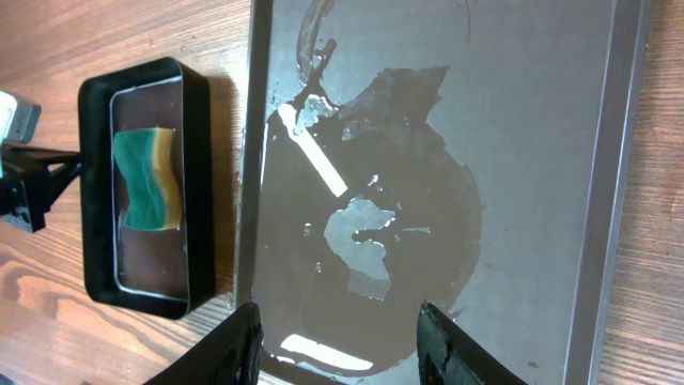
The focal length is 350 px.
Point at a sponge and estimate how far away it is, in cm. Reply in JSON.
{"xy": [148, 175], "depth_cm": 37.8}
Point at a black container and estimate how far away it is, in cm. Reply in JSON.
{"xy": [198, 183], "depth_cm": 36.1}
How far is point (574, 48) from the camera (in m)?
0.230
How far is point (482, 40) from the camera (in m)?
0.255
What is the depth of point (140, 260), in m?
0.430
